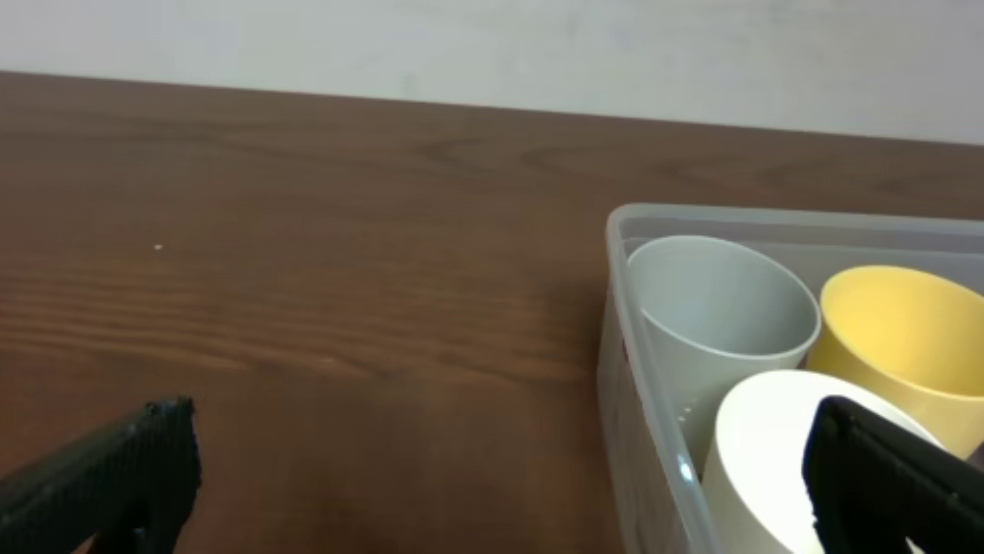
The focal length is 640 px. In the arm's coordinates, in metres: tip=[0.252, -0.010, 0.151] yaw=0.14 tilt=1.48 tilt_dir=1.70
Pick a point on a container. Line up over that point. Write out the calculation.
Container: at (647, 362)
Where the gripper would land: below the image
Error right in the image ≈ 0.058 m
Error up in the image ≈ 0.089 m
Image right, in the arm's axes = (cos(yaw), sin(yaw)) = (cos(0.14), sin(0.14)) = (0.990, 0.140)
Image up, in the arm's axes = (-sin(yaw), cos(yaw)) = (-0.140, 0.990)
Move = error right · image right + error up · image up = 0.058 · (0.990, 0.140) + 0.089 · (-0.140, 0.990) = (0.045, 0.096) m
New position = tip + move = (0.252, -0.010) + (0.045, 0.096) = (0.297, 0.086) m
Distance to move = √(0.045² + 0.096²) = 0.106 m
Lined up already (within 0.02 m)? 0.106 ≥ 0.02, so no
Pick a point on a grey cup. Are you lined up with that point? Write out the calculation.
Grey cup: at (719, 313)
Where the gripper would land: below the image
Error right in the image ≈ 0.116 m
Error up in the image ≈ 0.162 m
Image right, in the arm's axes = (cos(yaw), sin(yaw)) = (cos(0.14), sin(0.14)) = (0.990, 0.140)
Image up, in the arm's axes = (-sin(yaw), cos(yaw)) = (-0.140, 0.990)
Move = error right · image right + error up · image up = 0.116 · (0.990, 0.140) + 0.162 · (-0.140, 0.990) = (0.092, 0.177) m
New position = tip + move = (0.252, -0.010) + (0.092, 0.177) = (0.344, 0.167) m
Distance to move = √(0.092² + 0.177²) = 0.199 m
Lined up (within 0.02 m)? 0.199 ≥ 0.02, so no
